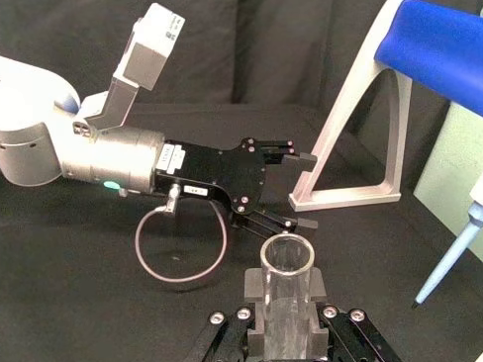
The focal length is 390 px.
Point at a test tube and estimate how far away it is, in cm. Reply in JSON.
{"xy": [286, 253], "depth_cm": 14.1}
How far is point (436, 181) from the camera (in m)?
0.950
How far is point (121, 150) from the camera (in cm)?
33.5
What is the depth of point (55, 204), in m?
0.468
